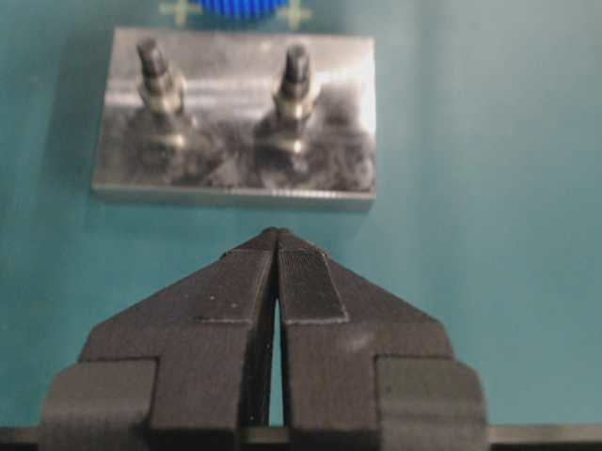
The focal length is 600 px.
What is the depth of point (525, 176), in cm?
33.8
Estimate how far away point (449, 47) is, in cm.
36.7
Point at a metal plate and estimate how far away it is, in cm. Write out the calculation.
Pixel: (235, 162)
Endpoints: (103, 113), (374, 123)
Size in the image = √((374 − 103)² + (123 − 113)²) = 271 px
True size ≈ 14.6 cm
Distance = focal length × true size ÷ size in the image = 600 × 14.6 ÷ 271 = 32.3 cm
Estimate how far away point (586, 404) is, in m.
0.296
